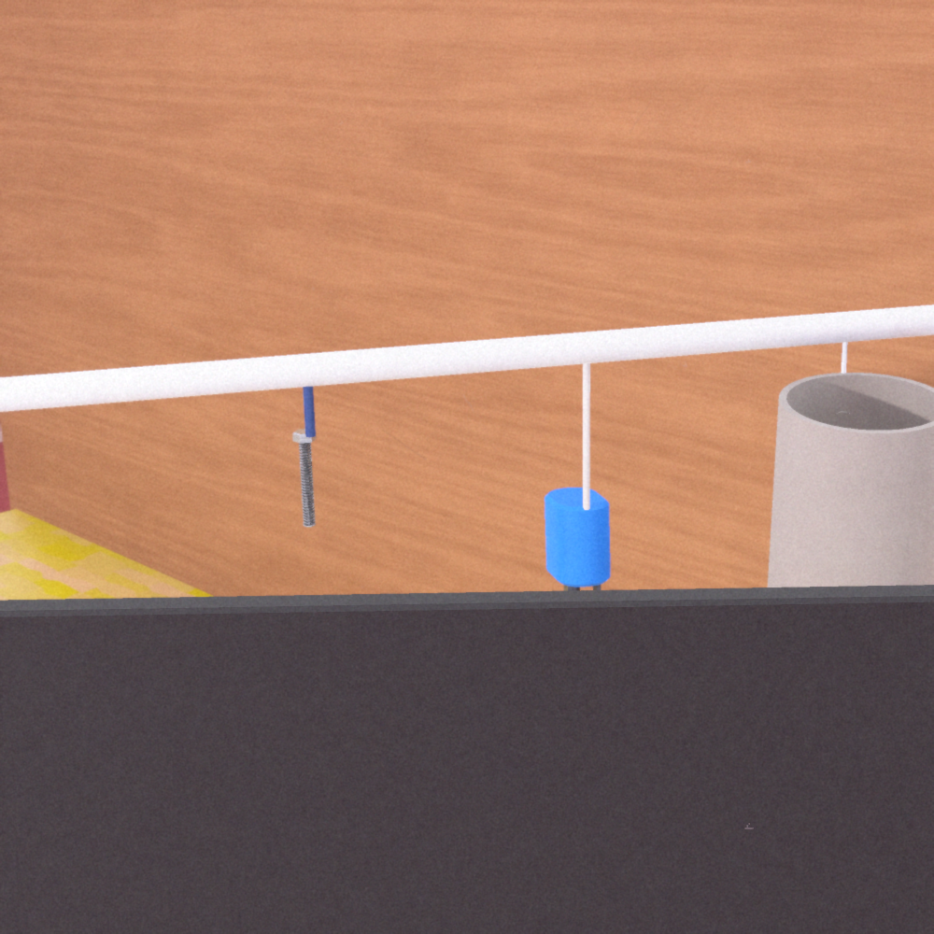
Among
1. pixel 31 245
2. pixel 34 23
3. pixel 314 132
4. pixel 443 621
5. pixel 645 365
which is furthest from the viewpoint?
pixel 31 245

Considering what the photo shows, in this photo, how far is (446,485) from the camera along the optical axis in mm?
1196

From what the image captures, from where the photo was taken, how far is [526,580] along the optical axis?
115.7 centimetres

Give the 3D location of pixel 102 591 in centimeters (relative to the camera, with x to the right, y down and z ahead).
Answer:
(-32.9, 11.2, 147.7)

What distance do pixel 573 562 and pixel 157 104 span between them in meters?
0.819

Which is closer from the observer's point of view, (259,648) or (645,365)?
(259,648)

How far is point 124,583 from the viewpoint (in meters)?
1.496

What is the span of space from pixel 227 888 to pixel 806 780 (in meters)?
0.129

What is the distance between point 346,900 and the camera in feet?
1.191

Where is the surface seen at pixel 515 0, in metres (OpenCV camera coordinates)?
(0.030, -0.296, 1.039)

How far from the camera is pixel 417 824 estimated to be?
357 mm

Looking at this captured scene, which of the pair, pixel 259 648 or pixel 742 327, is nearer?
pixel 259 648

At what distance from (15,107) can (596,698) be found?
4.287ft

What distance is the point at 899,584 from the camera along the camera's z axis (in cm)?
63.6

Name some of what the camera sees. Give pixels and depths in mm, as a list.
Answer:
- plug (577, 538): 662 mm
- bolt (306, 475): 631 mm

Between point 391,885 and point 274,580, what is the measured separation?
3.397 ft

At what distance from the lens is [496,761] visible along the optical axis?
0.352 meters

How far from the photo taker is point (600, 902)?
1.189ft
